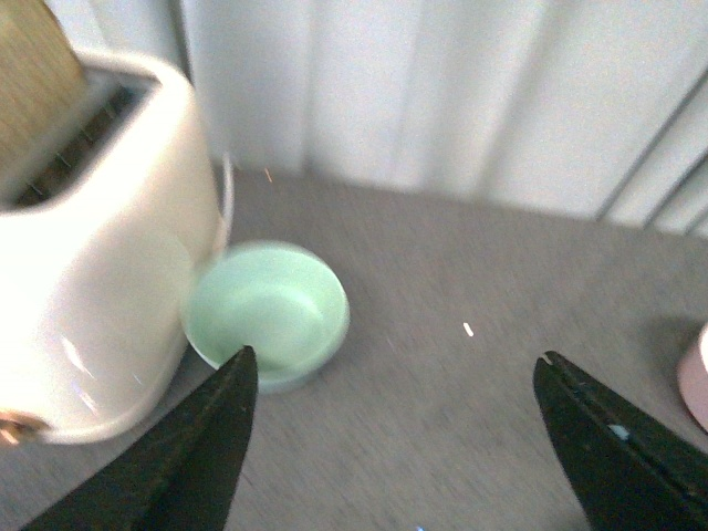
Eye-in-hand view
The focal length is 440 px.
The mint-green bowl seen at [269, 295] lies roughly 29 cm from the fingertips.
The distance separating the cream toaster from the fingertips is 17 cm.
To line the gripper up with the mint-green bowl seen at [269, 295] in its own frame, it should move 8 cm to the left and 14 cm down.
